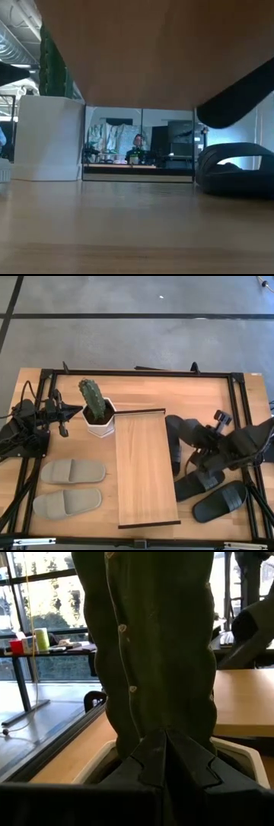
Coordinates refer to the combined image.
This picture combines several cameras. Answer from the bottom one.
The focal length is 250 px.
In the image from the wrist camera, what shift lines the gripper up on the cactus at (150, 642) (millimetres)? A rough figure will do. 4 mm to the left; 39 mm up.
